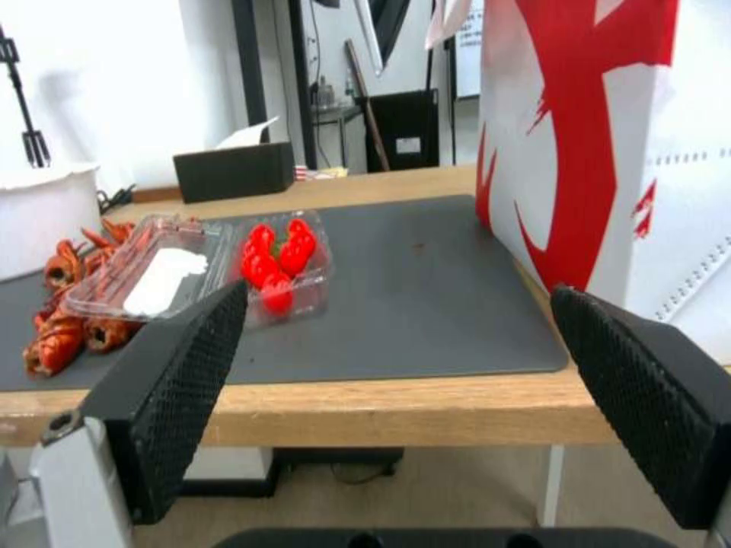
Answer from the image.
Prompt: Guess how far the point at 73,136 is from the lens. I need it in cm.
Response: 89.5

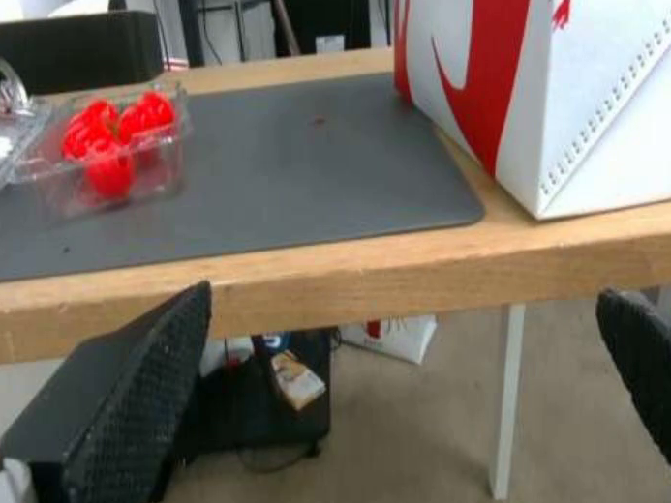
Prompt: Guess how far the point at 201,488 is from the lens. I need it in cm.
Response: 118.8

